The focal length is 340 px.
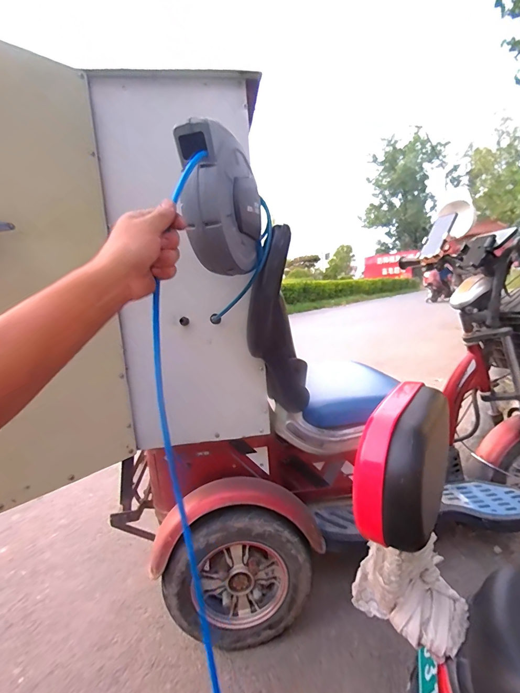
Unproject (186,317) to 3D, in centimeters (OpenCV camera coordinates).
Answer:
(-15.3, -6.1, 72.1)

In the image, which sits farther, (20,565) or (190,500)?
(20,565)

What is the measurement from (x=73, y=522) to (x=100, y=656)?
2.082 feet

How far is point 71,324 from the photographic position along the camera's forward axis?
1.115ft

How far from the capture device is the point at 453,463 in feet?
3.579

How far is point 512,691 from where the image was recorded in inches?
9.43

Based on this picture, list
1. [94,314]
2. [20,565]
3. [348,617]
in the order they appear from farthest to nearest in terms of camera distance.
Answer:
[20,565] → [348,617] → [94,314]

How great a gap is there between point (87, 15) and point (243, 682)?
151.3 cm

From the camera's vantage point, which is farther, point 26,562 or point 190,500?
point 26,562

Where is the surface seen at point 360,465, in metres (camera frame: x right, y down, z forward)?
(0.075, 0.089, 0.256)

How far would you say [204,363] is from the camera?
2.453 ft

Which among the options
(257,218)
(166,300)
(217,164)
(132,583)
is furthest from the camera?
(132,583)

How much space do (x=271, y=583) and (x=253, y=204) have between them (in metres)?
0.832

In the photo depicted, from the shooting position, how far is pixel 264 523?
759 millimetres

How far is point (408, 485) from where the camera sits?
0.235 meters

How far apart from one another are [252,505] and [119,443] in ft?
1.043

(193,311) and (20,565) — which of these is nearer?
(193,311)

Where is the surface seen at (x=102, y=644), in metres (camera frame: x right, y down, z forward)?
(-0.384, 0.727, 0.840)

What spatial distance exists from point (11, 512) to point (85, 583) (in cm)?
67.7

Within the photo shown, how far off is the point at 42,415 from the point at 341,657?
80.3cm

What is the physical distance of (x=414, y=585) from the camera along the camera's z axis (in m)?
0.326

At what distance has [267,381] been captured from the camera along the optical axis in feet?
2.488

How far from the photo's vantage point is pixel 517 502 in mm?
957
